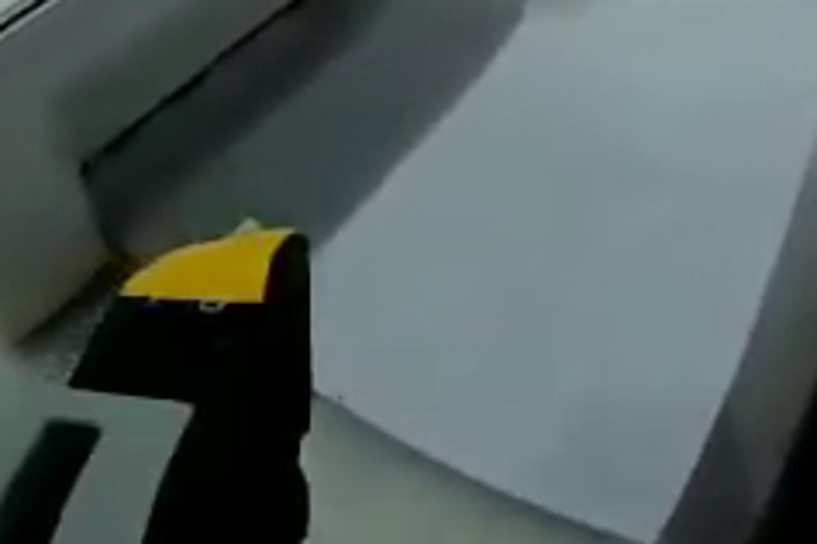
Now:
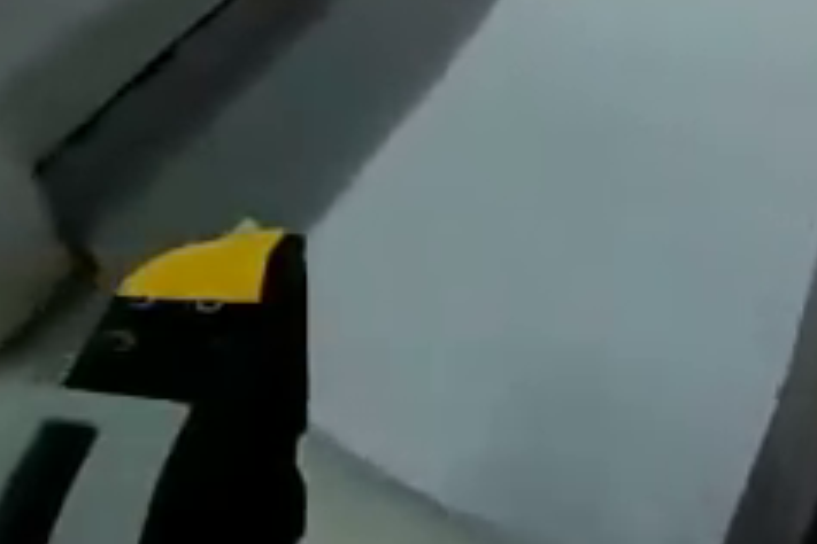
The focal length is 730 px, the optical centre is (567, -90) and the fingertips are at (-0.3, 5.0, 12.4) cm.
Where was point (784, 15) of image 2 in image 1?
[774, 53]
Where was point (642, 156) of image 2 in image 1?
[639, 174]
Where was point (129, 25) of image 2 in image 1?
[170, 47]
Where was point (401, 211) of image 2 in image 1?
[417, 219]
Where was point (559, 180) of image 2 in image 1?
[564, 193]
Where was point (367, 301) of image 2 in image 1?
[383, 296]
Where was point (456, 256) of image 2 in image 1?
[466, 259]
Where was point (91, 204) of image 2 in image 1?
[126, 207]
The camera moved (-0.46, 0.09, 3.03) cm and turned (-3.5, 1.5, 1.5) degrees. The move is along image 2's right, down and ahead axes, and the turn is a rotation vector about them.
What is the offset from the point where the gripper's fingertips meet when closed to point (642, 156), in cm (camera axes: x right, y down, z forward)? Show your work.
Same point in image 1: (639, 174)
Lens distortion: too large to triangulate
Depth by eye ~ 20.2 cm
Right of the camera ~ 2.2 cm
Down from the camera ~ 7.1 cm
Offset = (right, down, depth) - fingertips = (2.2, 7.1, 20.2) - (-0.3, 5.0, 12.4) = (2.5, 2.1, 7.8) cm
If I closed now, would that point be between the fingertips? no
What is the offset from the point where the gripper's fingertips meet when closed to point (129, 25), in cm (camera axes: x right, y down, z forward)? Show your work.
Same point in image 1: (170, 47)
Lens distortion: too large to triangulate
Depth by eye ~ 27.5 cm
Right of the camera ~ -19.2 cm
Down from the camera ~ 5.0 cm
Offset = (right, down, depth) - fingertips = (-19.2, 5.0, 27.5) - (-0.3, 5.0, 12.4) = (-18.9, 0.0, 15.1) cm
If I closed now, would that point be between the fingertips? no
